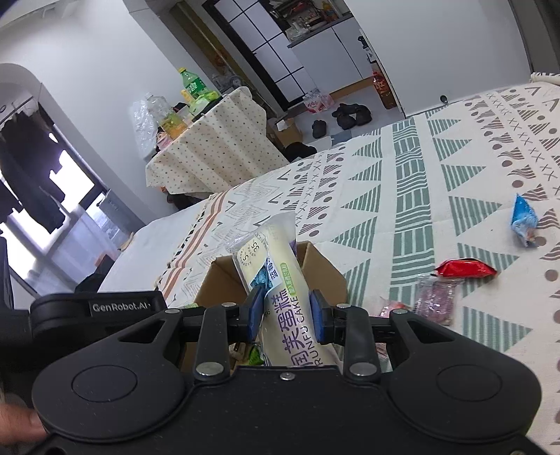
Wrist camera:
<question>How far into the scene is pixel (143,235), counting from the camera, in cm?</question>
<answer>About 117.3 centimetres</answer>
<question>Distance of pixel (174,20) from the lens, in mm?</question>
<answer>About 2307 millimetres</answer>
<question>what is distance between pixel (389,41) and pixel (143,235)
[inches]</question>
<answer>About 64.2 inches</answer>
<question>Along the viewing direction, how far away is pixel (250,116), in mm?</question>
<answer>About 1008 millimetres</answer>
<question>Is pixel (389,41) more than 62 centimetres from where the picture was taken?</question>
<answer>Yes</answer>
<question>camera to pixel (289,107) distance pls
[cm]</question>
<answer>About 324.8 centimetres</answer>
